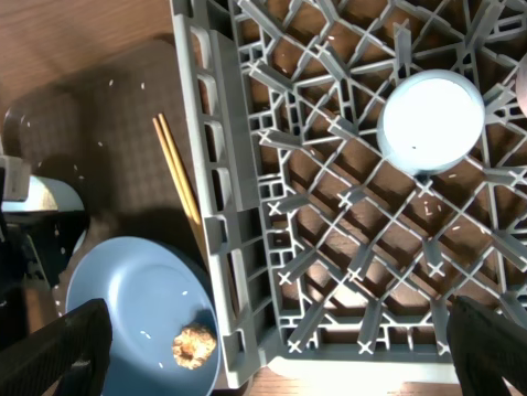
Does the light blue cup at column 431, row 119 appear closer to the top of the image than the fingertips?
Yes.

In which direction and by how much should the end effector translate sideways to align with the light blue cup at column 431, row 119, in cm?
8.7 centimeters to the right.

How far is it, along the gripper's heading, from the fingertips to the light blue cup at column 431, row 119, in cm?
13.9 centimeters.

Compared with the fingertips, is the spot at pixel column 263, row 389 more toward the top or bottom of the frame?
Bottom.

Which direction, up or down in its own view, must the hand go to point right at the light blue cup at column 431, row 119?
Up.

